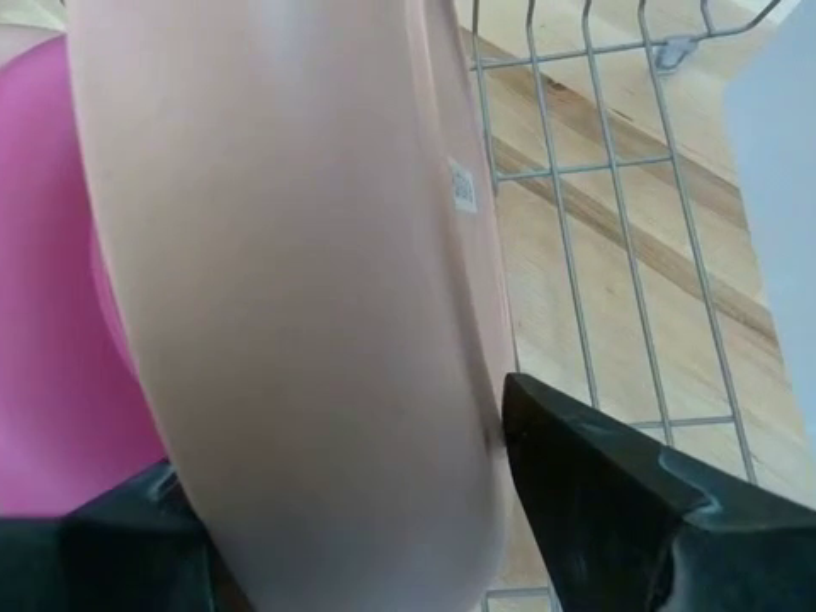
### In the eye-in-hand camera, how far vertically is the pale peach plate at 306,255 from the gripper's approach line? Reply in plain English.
Around 3.8 centimetres up, I think.

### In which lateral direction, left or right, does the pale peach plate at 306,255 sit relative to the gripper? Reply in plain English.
Pretty sure it's left.

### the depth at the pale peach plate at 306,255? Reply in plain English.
Its depth is about 6.4 centimetres.

